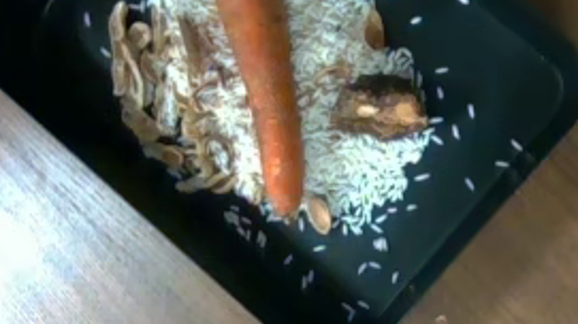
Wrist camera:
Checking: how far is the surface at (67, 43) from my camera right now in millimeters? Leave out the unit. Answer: 408
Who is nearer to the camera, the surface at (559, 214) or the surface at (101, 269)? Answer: surface at (559, 214)
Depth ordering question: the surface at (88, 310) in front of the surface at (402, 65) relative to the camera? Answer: no
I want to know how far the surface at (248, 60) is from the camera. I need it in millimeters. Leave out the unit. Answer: 338
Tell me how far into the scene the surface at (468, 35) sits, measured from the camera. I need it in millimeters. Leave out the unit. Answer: 326
